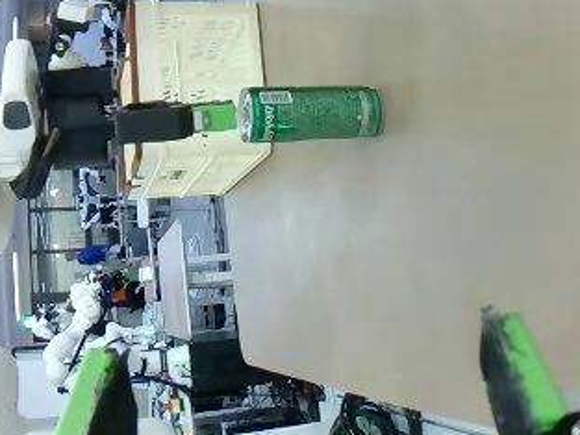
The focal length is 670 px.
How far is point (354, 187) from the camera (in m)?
0.715
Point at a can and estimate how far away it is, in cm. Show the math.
Position in the image: (310, 113)
Edge pixels: (237, 115), (382, 112)
Size in pixels = √((382 − 237)² + (115 − 112)²) = 145 px
Real size ≈ 13.9 cm
Depth = focal length × real size / size in pixels = 670 × 13.9 / 145 = 64.2 cm
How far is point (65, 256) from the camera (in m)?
5.008
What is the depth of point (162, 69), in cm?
93.4
